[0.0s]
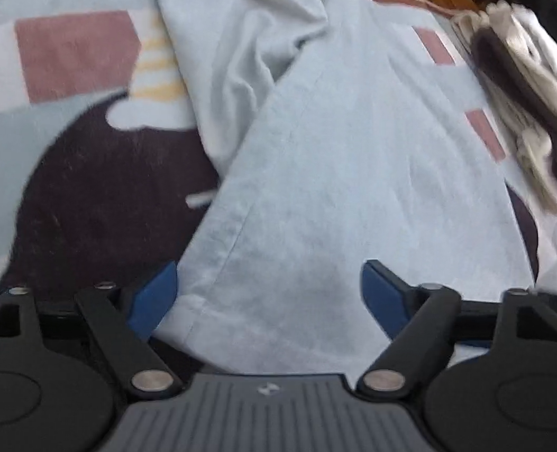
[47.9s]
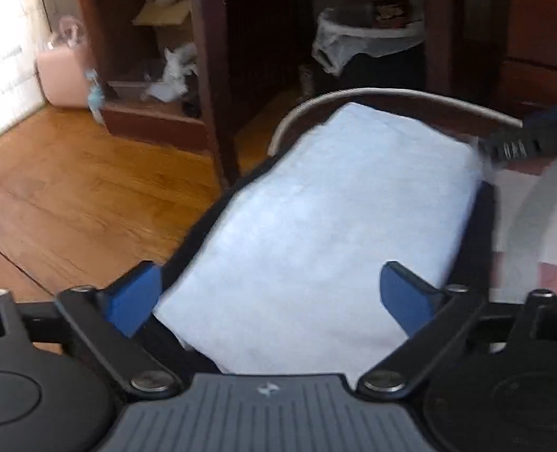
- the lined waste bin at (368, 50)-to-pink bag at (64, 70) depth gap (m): 0.265
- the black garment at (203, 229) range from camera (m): 0.310
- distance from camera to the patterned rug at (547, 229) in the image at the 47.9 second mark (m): 0.495
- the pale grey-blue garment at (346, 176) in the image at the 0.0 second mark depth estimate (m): 0.228
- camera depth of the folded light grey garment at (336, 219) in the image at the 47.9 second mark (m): 0.295
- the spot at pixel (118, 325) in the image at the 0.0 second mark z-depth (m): 0.081
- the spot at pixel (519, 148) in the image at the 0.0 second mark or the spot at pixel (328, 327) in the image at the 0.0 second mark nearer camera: spot at pixel (328, 327) in the image at the 0.0 second mark
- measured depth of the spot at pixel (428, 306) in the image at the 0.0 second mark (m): 0.093
